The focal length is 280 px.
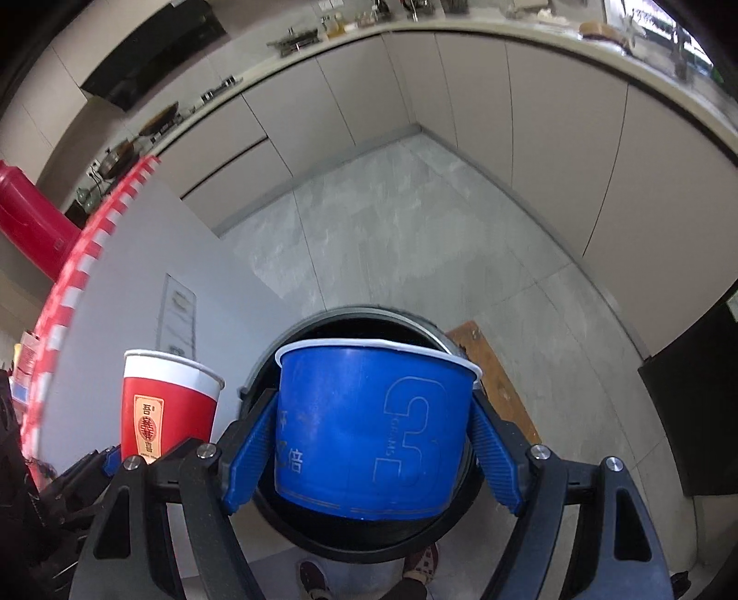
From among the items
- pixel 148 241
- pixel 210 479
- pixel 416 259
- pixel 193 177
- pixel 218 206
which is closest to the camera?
pixel 210 479

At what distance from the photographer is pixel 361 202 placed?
55.07 inches

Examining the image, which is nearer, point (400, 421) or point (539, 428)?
point (400, 421)

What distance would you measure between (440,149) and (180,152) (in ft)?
5.006

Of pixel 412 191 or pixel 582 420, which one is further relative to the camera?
pixel 412 191

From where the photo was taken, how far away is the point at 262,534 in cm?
30.6

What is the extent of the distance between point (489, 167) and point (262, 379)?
1317 millimetres

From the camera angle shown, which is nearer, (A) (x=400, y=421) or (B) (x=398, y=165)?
(A) (x=400, y=421)

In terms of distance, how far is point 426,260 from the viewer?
1112 mm

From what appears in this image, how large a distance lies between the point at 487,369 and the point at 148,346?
51.1cm

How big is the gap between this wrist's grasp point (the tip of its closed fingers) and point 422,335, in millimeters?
127

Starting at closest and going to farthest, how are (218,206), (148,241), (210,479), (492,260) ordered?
1. (210,479)
2. (148,241)
3. (492,260)
4. (218,206)

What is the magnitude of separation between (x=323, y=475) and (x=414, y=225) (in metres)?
1.249

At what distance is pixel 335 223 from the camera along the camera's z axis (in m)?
1.383

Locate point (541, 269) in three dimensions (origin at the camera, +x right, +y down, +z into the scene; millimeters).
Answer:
(656, -187, 934)

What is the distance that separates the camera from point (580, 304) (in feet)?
2.709

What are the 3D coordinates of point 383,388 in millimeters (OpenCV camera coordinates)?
(4, 20, 80)

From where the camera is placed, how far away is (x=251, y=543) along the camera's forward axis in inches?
10.78

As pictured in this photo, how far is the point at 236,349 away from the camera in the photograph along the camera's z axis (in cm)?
51.1

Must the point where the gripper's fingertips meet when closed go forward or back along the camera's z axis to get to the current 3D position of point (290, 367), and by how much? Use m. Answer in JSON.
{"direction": "back", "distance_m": 0.036}

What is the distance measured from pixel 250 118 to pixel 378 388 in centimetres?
169.5

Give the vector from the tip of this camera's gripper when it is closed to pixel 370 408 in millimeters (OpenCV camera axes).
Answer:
(-1, -11, -51)

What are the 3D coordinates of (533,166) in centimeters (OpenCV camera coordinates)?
(59.9, -55.5, 80.4)

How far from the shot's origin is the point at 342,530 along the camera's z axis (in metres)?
0.204

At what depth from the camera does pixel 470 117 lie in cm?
96.3

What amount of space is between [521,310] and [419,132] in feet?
4.637

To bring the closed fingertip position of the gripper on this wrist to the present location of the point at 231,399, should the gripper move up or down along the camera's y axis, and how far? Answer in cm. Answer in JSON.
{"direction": "down", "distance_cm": 10.1}
